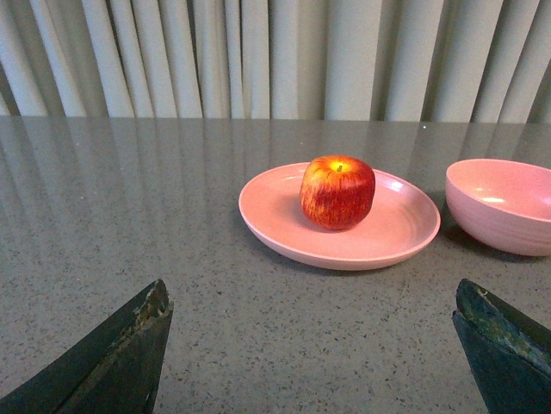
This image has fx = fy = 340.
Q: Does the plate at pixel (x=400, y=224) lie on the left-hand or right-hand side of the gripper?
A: Right
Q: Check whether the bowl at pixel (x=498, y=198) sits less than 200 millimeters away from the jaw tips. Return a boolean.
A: False
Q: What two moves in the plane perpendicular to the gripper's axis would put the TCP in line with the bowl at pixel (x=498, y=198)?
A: Right by 238 millimeters and down by 106 millimeters
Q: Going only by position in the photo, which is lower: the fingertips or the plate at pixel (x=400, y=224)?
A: The fingertips
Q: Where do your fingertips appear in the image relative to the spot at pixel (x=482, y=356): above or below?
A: Above
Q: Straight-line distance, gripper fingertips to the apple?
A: 208 millimeters
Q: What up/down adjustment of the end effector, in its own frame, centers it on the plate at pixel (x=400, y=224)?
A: Down by 115 millimeters
